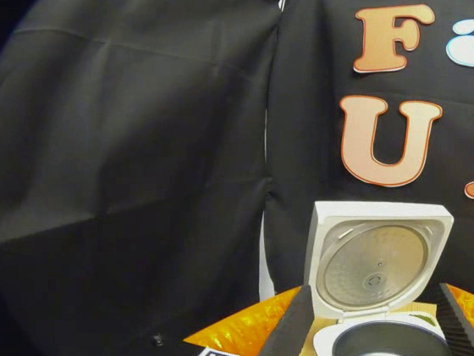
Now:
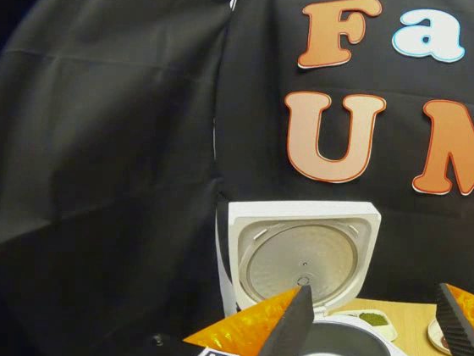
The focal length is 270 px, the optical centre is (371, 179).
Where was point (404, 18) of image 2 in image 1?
[456, 27]
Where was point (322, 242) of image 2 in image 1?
[399, 243]
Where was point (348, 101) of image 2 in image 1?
[405, 107]
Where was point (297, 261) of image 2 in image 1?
[373, 261]
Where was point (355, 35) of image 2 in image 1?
[410, 42]
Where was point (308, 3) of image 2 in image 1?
[360, 8]
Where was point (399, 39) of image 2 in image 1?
[452, 48]
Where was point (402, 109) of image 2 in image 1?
[456, 117]
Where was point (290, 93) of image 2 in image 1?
[346, 97]
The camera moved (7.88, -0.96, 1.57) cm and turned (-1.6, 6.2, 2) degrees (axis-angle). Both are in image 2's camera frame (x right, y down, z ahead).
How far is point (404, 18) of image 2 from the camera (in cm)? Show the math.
Same point in image 1: (456, 27)
Lens distortion: too large to triangulate
Estimated depth ≈ 75.4 cm
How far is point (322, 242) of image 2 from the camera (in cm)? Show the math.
Same point in image 1: (399, 243)
Lens distortion: too large to triangulate
Estimated depth ≈ 40.1 cm
